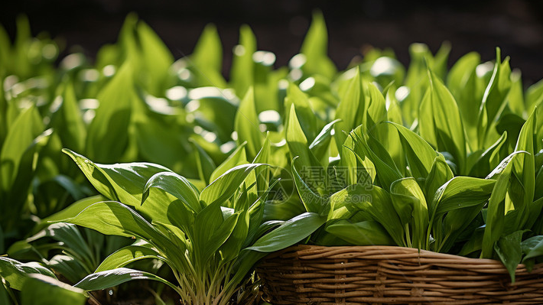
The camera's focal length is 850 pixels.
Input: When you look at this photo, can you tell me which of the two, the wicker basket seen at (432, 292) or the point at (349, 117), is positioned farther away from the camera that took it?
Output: Farther: the point at (349, 117)
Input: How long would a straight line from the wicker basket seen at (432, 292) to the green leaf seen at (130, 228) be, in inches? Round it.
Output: It's about 14 in.
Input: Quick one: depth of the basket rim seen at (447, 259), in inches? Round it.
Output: That's 36 in.
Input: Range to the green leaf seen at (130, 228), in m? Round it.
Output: About 0.98 m from the camera.
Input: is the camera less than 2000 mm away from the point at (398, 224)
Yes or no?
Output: Yes.
